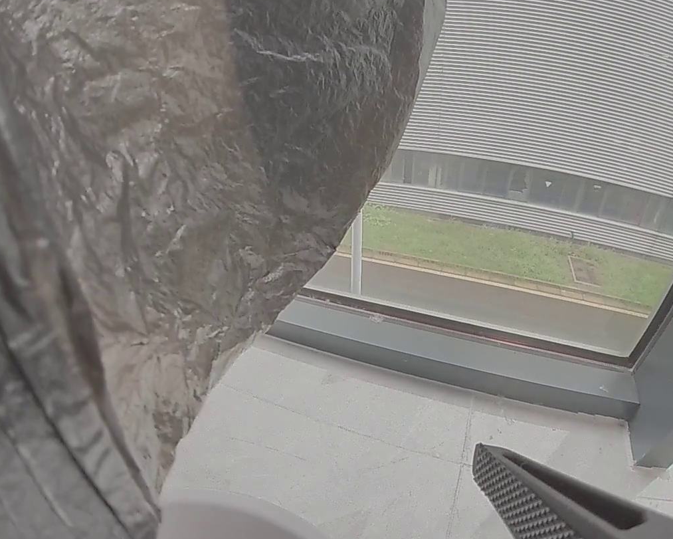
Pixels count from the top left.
Prompt: distance from camera to the point at (448,290)? Reply in plain English.
Response: Roughly 58.6 cm from the viewpoint.

Prompt: distance from camera to the point at (606,447)? Reply in plain English.
Response: Roughly 40.7 cm from the viewpoint.

Prompt: distance from camera to the point at (467,454)? Reply in plain English.
Response: Roughly 43.0 cm from the viewpoint.

Prompt: distance from camera to the point at (576,329)? Reply in plain English.
Response: Roughly 51.9 cm from the viewpoint.

Prompt: distance the point at (467,454) and the point at (448,290)
Reply in plain English.
Response: 26.9 cm

Prompt: Tell me the distance between the point at (576,329) and the point at (606,447). Reply in plain English.
Response: The distance is about 19.7 cm.

